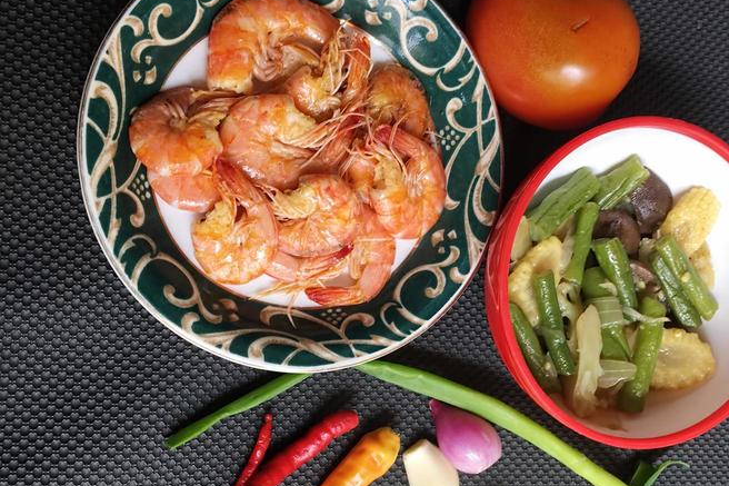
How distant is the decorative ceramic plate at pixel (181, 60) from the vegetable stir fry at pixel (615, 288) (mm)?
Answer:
199mm
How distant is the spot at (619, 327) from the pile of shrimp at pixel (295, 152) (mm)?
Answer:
150mm
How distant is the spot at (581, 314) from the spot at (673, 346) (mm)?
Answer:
41mm
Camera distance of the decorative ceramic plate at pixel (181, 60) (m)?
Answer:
0.531m
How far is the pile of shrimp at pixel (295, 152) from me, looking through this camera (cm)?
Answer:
53.4cm
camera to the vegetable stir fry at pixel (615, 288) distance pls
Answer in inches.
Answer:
21.0in
